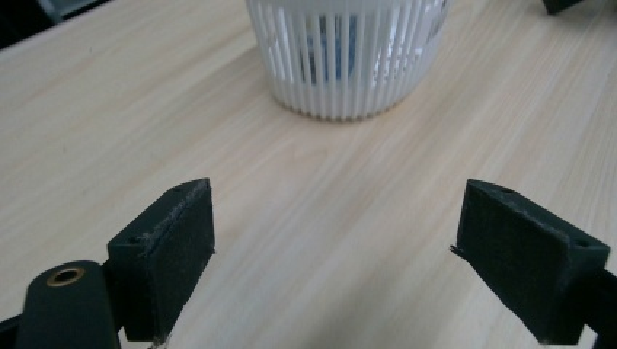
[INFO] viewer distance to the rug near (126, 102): Not visible.
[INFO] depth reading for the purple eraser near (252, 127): Not visible.
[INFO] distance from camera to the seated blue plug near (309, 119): No seated blue plug in view.
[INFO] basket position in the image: (348, 58)
